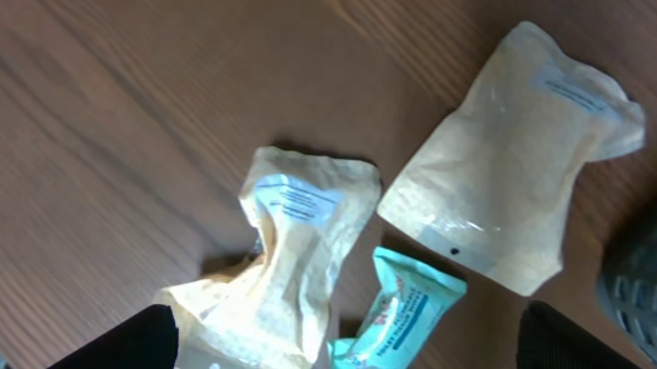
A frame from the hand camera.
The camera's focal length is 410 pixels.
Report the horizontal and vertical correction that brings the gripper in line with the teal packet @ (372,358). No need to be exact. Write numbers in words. thirty-nine millimetres right, then one hundred ninety-three millimetres down
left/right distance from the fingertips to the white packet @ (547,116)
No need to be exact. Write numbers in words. one hundred eighty millimetres right
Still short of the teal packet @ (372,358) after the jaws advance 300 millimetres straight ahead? no
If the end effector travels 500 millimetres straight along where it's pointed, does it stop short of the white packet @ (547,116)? no
